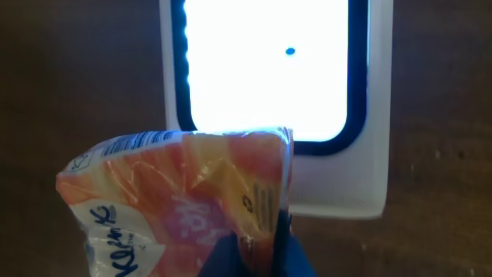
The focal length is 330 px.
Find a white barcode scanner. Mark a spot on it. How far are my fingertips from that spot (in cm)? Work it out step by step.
Where the fingertips would meet: pixel (251, 256), depth ≈ 9.5 cm
White barcode scanner: pixel (277, 15), depth ≈ 12.0 cm
Ahead = object depth - fingertip depth = 12.0 - 9.5 = 2.5 cm
Right of the fingertips ≈ 0.9 cm
Down from the fingertips ≈ -7.8 cm
Distance = √(ahead² + right² + down²) = √(2.5² + 0.9² + (-7.8)²) = 8.2 cm
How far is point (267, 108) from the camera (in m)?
0.12
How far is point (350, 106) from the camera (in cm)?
11.4
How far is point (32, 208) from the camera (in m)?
0.25
